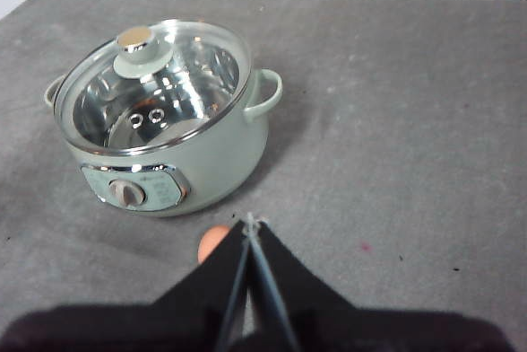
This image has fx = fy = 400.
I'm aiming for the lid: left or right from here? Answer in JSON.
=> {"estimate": "left"}
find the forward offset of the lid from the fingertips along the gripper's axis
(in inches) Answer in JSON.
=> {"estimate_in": 16.5}
